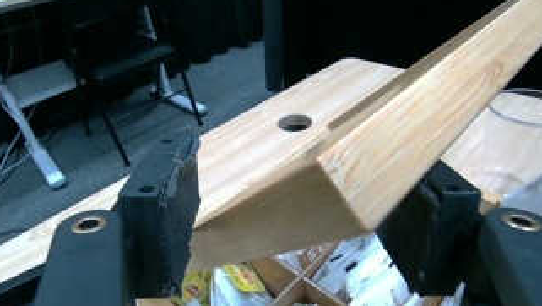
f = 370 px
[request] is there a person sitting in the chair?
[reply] No, it's empty.
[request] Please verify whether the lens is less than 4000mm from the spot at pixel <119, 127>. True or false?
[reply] True.
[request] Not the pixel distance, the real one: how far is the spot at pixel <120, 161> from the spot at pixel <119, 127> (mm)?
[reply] 350mm.
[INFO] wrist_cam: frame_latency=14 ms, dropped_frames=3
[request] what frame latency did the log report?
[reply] 14 ms
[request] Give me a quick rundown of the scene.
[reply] Two black gripper fingers are on either side of a tilted light-wood piece, with a divided wooden box of packets below it. Behind it is a wooden surface with a round hole, and a clear container sits at the right. A black folding chair, white desk legs and dark curtains are in the background.
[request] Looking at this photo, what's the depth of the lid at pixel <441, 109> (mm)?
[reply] 84mm.
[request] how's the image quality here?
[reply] It's a bit soft and grainy, but the main shapes are easy to make out.
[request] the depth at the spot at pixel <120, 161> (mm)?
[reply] 1687mm.
